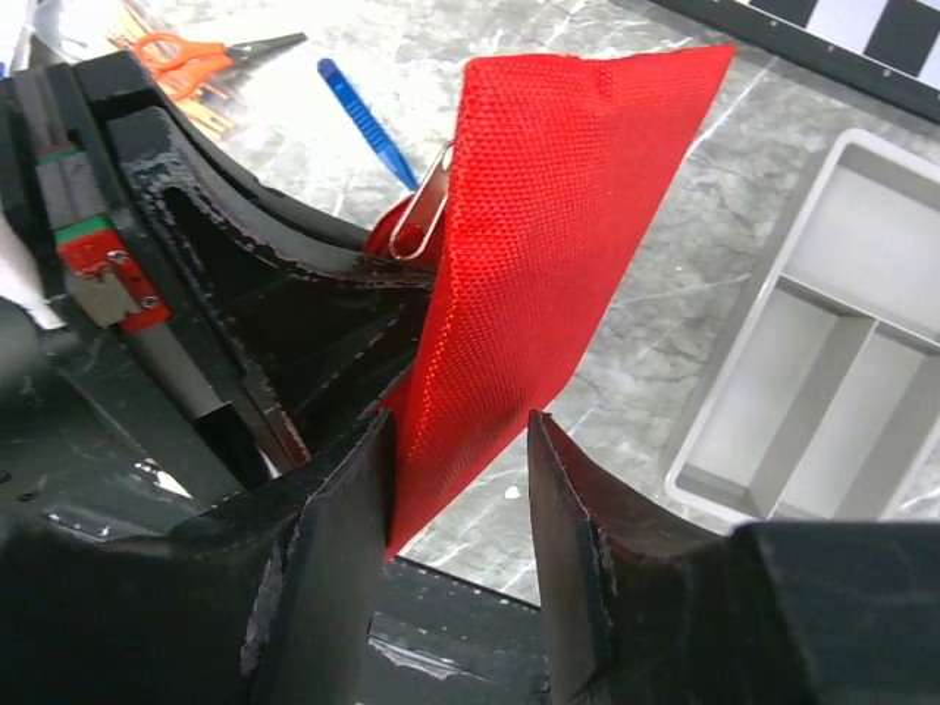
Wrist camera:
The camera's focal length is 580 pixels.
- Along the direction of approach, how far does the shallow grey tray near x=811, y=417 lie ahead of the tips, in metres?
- Around 0.117 m
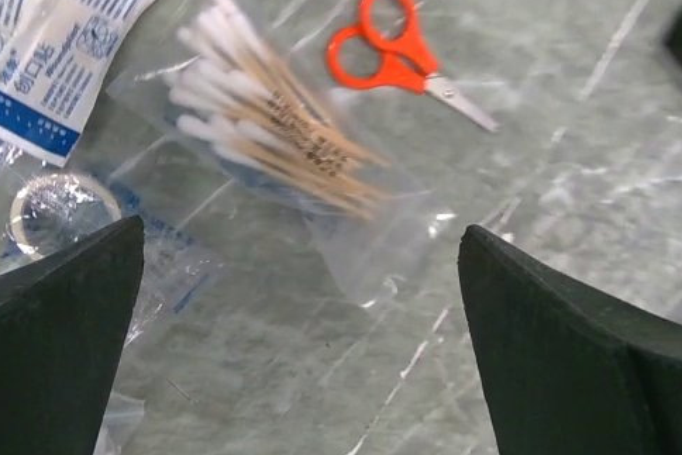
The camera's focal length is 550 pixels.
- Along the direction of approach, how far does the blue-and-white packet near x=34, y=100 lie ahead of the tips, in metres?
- Around 0.034 m
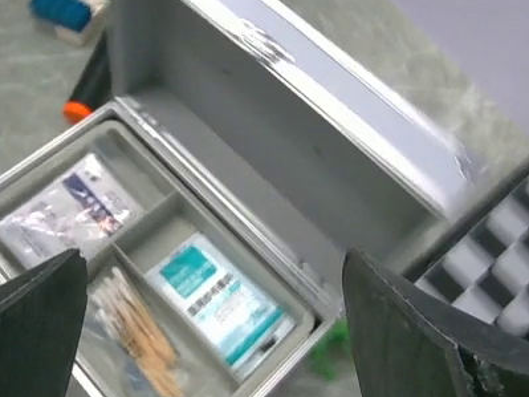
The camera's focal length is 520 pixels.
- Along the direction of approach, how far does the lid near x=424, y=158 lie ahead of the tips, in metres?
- Around 0.090 m
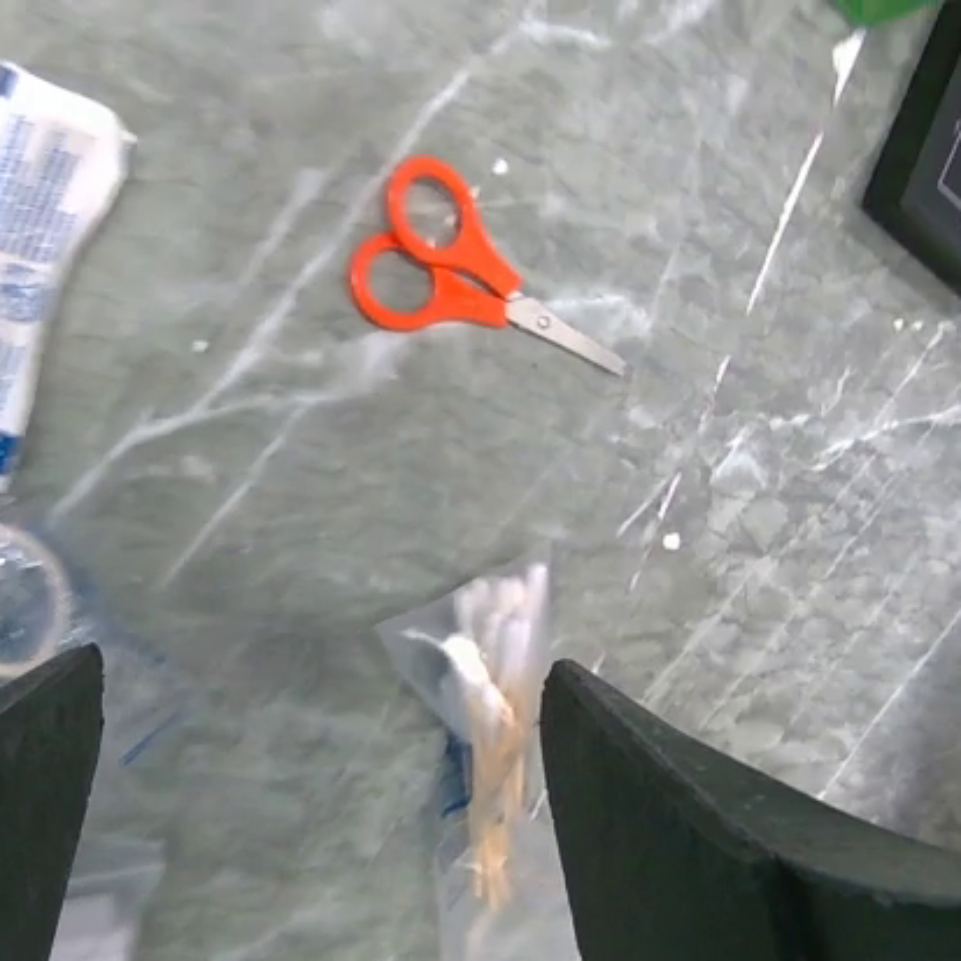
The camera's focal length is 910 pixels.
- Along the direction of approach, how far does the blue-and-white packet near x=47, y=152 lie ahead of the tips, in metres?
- Around 0.101 m
